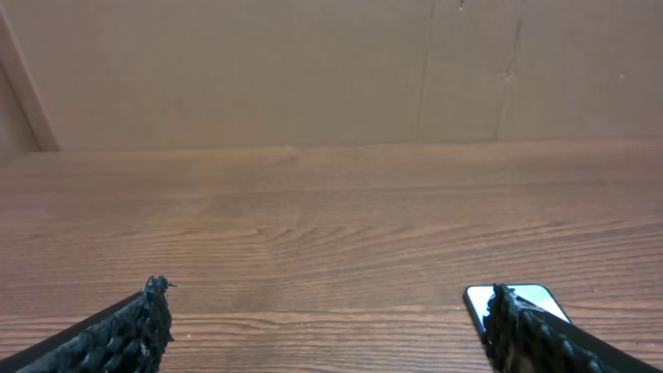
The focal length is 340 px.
How far must the jaws travel forward to reach the level of the phone near (532,291)?
[a] 0.074 metres
[b] 0.034 metres
[c] 0.160 metres
[d] 0.016 metres
Answer:
c
Quick one: lateral offset from the jaws to the phone near (532,291)?
[a] right: 0.182 metres
[b] left: 0.182 metres
Answer:
a
